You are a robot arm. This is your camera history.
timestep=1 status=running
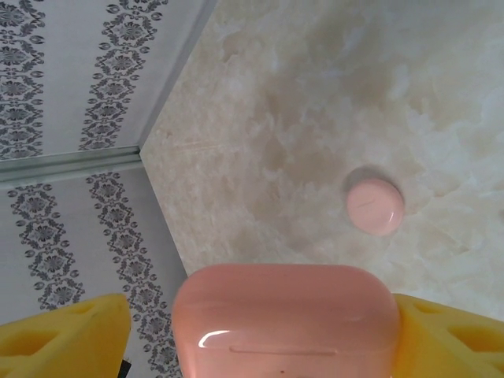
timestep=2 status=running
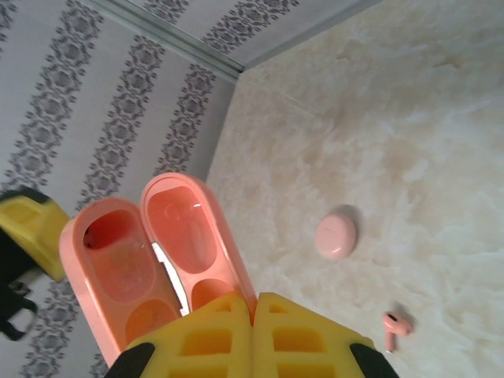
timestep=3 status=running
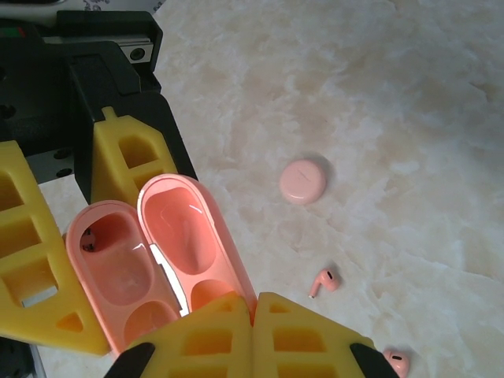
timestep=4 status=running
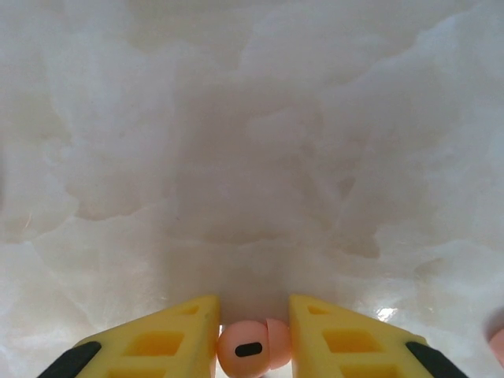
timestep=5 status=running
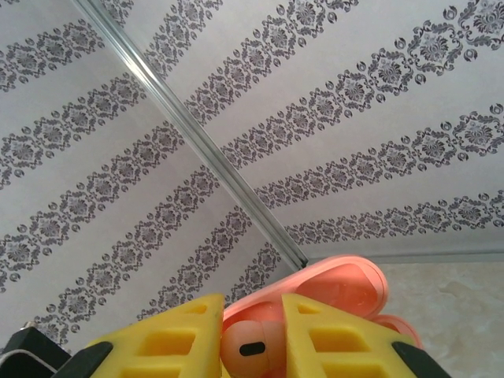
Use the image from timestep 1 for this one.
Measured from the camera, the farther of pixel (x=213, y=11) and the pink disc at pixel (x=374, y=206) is pixel (x=213, y=11).
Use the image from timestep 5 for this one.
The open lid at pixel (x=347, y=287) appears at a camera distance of 9.7cm.
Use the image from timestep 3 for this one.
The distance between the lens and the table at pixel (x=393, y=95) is 33.1cm.
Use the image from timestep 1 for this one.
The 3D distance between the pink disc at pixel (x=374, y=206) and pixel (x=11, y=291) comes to 58.7cm.
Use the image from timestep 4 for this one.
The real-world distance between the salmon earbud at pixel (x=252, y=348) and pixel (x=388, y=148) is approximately 6.7cm.
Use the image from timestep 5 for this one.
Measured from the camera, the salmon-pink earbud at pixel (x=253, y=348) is 8.2cm away.
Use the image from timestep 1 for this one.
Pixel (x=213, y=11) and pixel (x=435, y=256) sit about 36.7cm from each other.
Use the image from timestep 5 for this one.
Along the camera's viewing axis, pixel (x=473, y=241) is 52.8cm out.
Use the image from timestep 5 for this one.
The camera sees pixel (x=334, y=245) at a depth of 76.2cm.
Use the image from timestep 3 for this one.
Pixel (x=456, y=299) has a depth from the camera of 25.6cm.
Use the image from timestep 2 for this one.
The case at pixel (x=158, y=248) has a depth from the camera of 8.9cm.
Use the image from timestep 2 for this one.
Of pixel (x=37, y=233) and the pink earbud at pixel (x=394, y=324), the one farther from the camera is the pink earbud at pixel (x=394, y=324).
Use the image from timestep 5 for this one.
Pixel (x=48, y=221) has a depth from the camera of 55.9cm.
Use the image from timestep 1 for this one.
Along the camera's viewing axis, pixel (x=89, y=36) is 39.2cm out.
